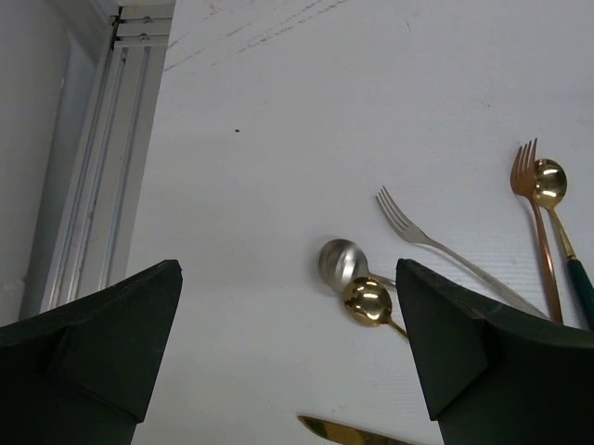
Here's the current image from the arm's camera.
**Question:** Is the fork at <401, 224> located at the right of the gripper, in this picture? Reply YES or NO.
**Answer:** YES

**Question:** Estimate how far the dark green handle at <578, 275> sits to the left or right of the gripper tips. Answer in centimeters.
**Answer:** right 25.7 cm

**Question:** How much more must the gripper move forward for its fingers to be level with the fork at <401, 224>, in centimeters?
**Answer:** 14.0 cm

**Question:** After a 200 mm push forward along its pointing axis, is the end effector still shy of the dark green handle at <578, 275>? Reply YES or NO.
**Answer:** NO

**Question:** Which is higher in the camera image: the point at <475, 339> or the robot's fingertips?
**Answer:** the robot's fingertips

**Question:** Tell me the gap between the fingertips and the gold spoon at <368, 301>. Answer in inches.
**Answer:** 6.9 in

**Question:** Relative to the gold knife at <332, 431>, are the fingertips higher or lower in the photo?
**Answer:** higher

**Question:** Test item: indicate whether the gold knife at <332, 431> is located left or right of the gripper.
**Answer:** right

